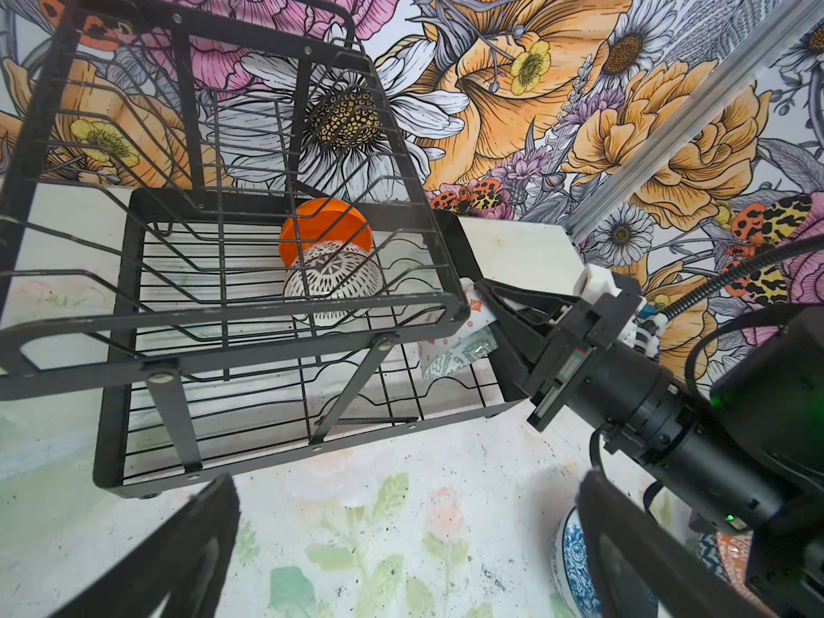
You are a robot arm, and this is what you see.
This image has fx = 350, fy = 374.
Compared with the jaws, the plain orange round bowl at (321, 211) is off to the left.
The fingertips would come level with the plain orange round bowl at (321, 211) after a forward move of 0.338 m.
